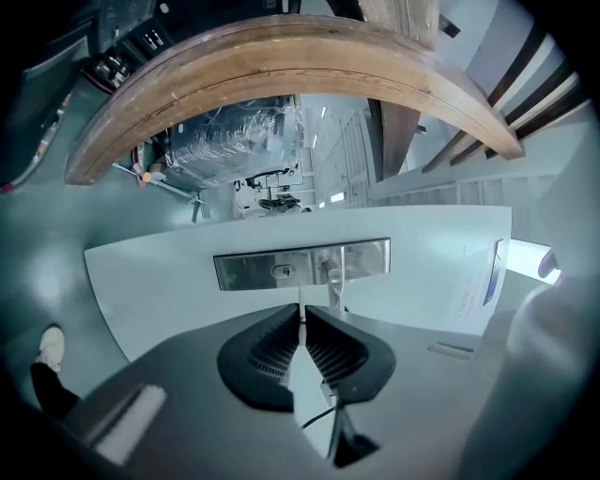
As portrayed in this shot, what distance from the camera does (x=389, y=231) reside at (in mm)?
240

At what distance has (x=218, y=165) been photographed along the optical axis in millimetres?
747

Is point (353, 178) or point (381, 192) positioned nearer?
point (381, 192)

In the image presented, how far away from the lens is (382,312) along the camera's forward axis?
0.263 m

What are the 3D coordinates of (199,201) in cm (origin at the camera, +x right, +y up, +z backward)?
(-97.5, 37.2, -118.0)

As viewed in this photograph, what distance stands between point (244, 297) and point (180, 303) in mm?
165

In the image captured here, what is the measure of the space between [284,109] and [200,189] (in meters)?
1.003

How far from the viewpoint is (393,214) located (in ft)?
0.773

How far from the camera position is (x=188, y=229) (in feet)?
0.741

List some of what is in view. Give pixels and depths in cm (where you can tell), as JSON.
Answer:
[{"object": "keyhole", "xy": [283, 270], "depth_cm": 23.3}, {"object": "key", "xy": [300, 312]}]

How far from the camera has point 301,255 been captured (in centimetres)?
23.0

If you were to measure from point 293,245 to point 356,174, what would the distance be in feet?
10.035

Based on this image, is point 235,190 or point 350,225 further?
point 235,190

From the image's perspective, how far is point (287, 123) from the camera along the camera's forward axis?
22.08 inches

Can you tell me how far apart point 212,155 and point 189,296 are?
760 millimetres

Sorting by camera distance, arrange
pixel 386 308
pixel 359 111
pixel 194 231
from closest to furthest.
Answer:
1. pixel 194 231
2. pixel 386 308
3. pixel 359 111

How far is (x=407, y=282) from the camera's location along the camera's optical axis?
25.6cm

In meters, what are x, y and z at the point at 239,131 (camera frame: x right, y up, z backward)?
(-0.297, 0.534, -0.566)
